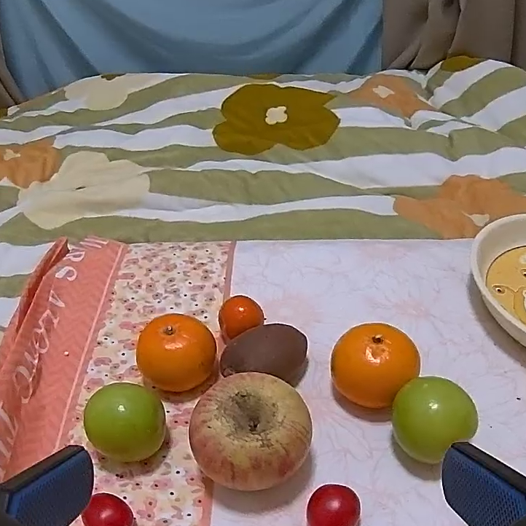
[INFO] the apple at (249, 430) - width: 71 mm
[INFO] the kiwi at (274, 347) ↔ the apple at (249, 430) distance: 89 mm
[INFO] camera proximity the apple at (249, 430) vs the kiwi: the apple
